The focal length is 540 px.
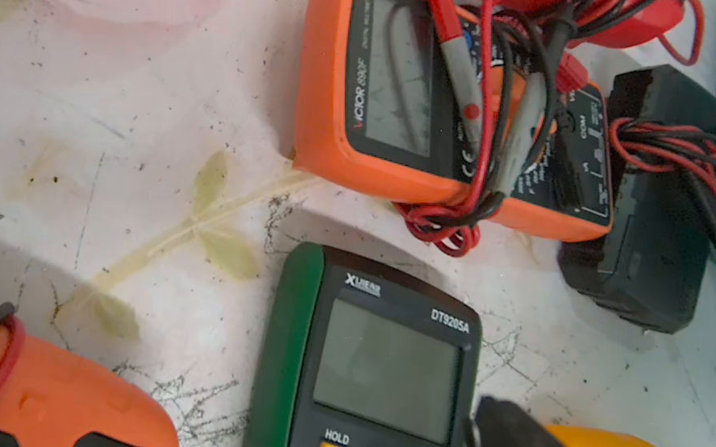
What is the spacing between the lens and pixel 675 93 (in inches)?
12.78

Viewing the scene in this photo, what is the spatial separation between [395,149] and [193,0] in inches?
4.00

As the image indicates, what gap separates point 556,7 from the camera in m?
0.287

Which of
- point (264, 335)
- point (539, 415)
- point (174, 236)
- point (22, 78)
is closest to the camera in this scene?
point (22, 78)

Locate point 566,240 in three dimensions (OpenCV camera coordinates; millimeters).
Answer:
(94, 4, 298)

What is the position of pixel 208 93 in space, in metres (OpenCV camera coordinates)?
(-0.062, -0.050, 0.214)

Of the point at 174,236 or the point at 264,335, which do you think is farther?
the point at 264,335

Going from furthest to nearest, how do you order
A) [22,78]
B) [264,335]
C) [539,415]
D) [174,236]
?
[539,415], [264,335], [174,236], [22,78]

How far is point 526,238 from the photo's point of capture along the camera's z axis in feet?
1.026

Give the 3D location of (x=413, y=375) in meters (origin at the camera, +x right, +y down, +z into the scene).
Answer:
(0.017, 0.053, 0.232)

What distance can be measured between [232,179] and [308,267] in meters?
0.045

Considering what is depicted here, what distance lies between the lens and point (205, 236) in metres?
0.211

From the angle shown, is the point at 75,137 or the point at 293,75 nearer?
the point at 75,137

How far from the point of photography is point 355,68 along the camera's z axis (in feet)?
0.660

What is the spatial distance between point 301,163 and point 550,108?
0.099 metres

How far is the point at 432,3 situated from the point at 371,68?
0.042 metres

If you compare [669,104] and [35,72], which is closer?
[35,72]

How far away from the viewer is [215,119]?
0.216 meters

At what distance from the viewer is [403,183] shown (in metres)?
0.215

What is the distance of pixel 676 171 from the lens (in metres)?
0.318

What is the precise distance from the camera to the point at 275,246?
230 mm

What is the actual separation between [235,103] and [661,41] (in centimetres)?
28.9

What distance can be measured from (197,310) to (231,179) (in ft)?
0.165
